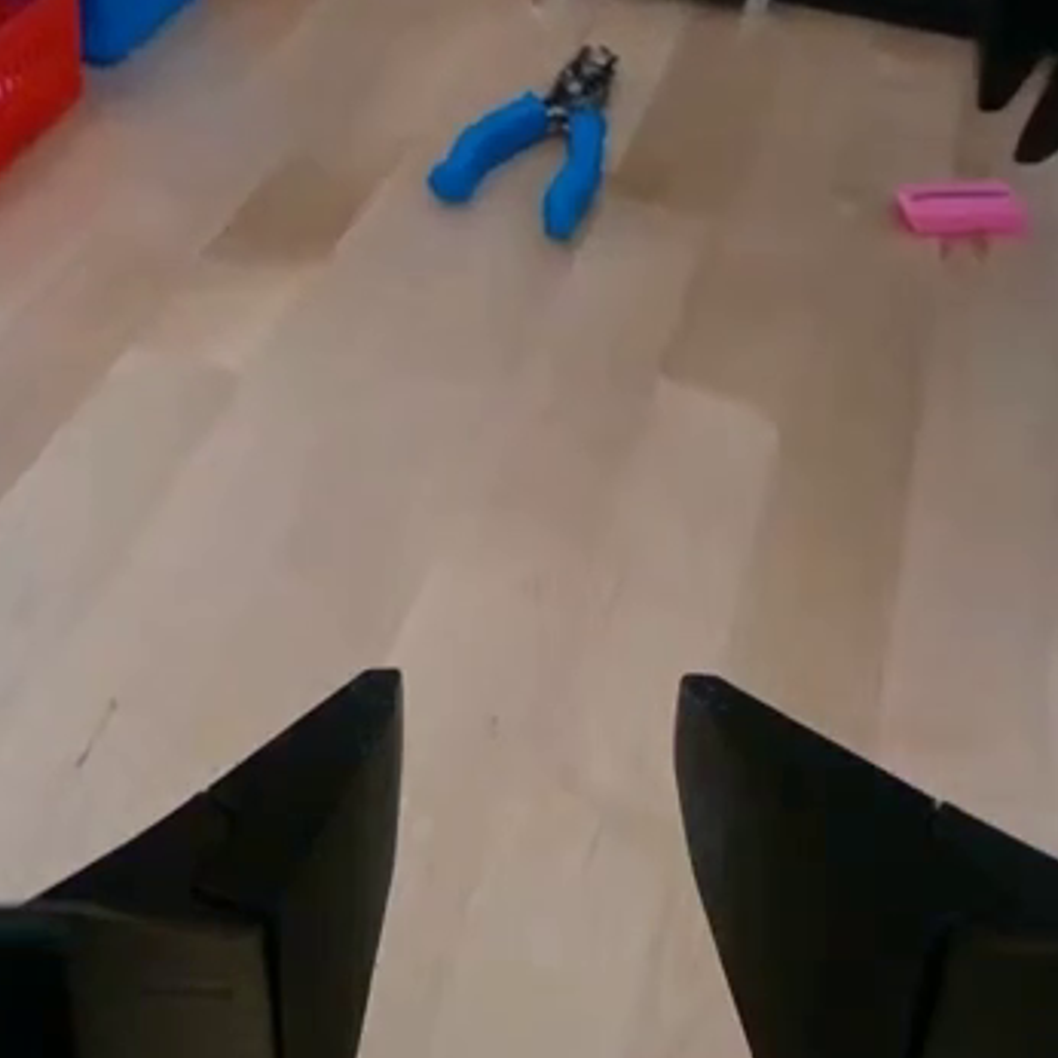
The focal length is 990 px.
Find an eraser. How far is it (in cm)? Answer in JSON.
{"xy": [958, 209], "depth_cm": 41.8}
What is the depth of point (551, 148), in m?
0.451
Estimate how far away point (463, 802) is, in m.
0.272
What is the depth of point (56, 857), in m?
0.259
